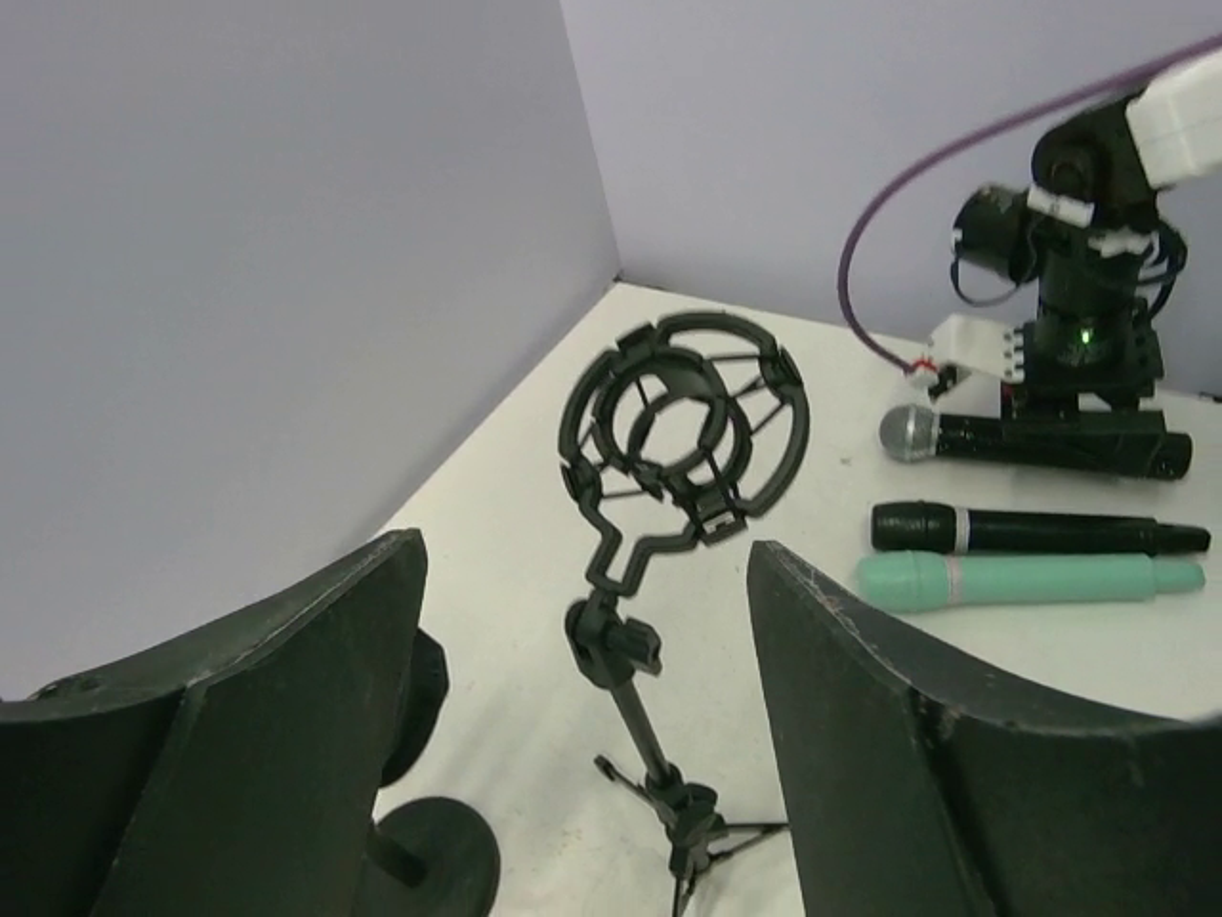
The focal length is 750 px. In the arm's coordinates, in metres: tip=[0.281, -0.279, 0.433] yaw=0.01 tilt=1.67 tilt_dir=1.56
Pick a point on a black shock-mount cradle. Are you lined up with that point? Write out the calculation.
Black shock-mount cradle: at (613, 648)
Spot straight below the gripper: below the picture
Gap right in the picture ~ -0.018 m
Gap up in the picture ~ 0.050 m
Picture right, in the arm's axes = (cos(yaw), sin(yaw)) = (cos(0.01), sin(0.01)) = (1.000, 0.010)
Picture up, in the arm's axes = (-sin(yaw), cos(yaw)) = (-0.010, 1.000)
Move = gap right * picture right + gap up * picture up = -0.018 * (1.000, 0.010) + 0.050 * (-0.010, 1.000) = (-0.018, 0.050) m
New position = tip + move = (0.281, -0.279) + (-0.018, 0.050) = (0.263, -0.229) m
Length of the move = sqrt((-0.018)**2 + 0.050**2) = 0.053 m
Lined up (within 0.02 m)? 0.053 >= 0.02, so no
